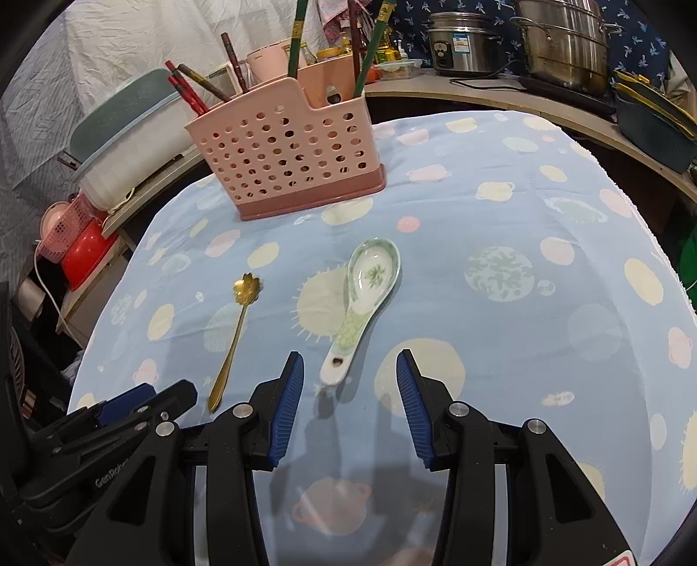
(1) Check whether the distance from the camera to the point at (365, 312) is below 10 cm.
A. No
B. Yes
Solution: A
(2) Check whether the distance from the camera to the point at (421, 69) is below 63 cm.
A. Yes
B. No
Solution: B
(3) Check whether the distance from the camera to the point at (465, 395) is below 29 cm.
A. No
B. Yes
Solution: B
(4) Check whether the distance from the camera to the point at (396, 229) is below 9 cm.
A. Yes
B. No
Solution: B
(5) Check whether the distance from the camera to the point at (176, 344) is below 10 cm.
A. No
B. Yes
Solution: A
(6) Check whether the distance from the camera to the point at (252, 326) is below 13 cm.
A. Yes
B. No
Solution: B
